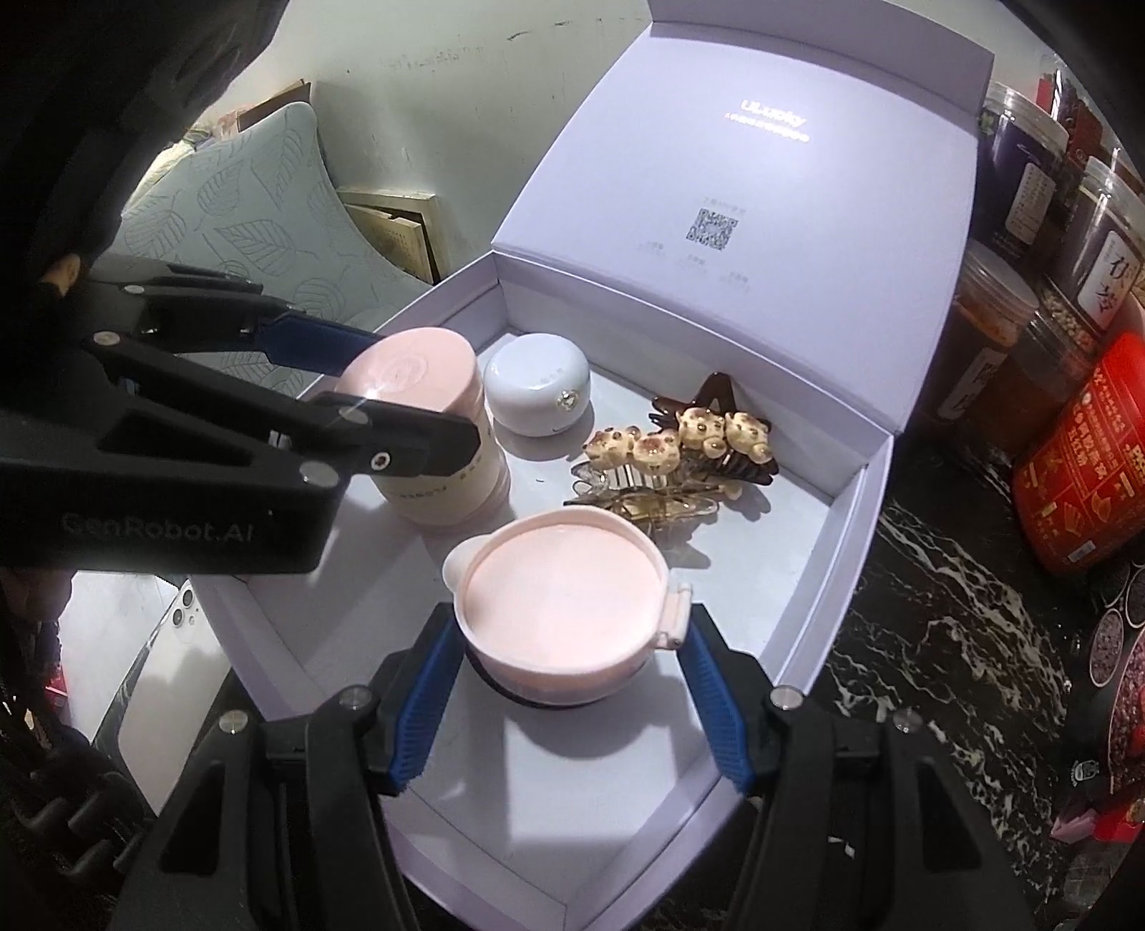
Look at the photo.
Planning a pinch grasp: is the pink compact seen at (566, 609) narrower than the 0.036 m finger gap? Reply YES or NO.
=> NO
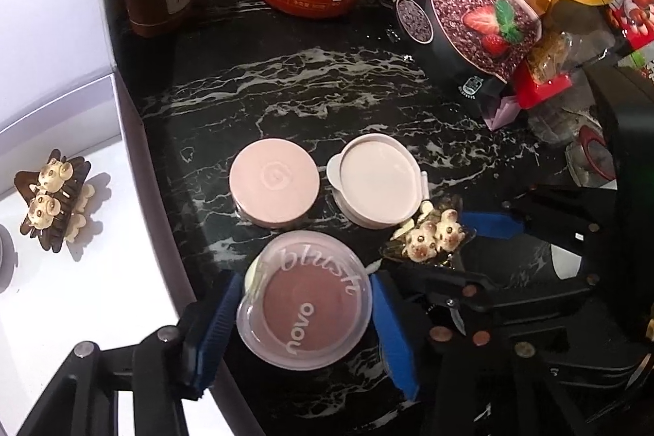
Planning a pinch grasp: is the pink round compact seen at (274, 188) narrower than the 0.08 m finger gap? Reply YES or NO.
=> YES
